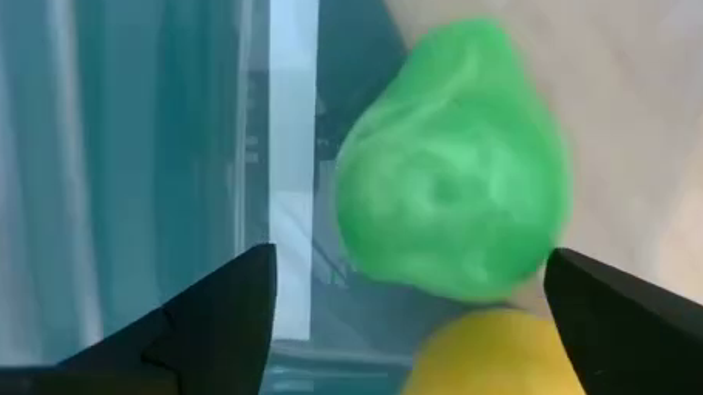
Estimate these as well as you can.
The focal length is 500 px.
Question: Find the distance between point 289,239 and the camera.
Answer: Estimated at 14.9 centimeters.

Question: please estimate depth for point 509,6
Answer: Looks like 12.8 centimeters.

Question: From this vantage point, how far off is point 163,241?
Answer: Looks like 14.9 centimeters.

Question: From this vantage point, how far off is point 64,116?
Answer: Looks like 13.6 centimeters.

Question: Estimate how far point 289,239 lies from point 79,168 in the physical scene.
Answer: Approximately 6.2 centimeters.

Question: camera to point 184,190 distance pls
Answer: 14.3 centimeters, roughly.

